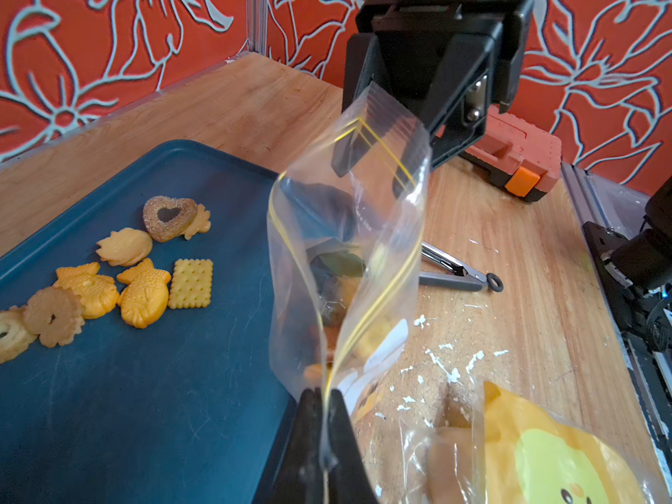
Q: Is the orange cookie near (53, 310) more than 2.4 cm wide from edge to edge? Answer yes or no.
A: yes
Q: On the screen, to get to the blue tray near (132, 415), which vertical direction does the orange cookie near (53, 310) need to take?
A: down
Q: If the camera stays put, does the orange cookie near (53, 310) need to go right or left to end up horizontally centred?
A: right
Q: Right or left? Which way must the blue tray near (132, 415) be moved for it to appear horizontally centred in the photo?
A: right
